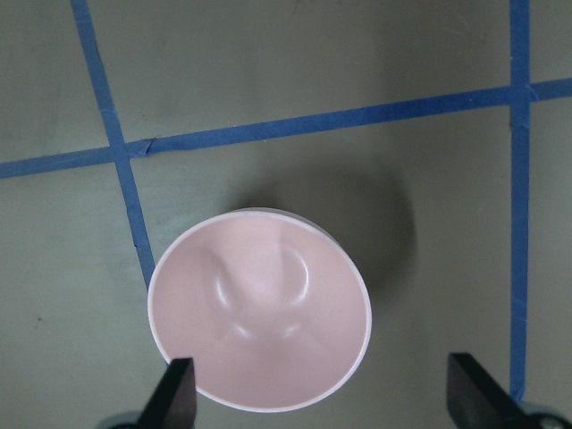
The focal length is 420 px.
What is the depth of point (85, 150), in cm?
25.6
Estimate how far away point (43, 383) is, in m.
0.314
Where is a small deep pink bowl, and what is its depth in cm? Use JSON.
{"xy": [256, 295], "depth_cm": 27.1}
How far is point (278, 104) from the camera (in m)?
0.237
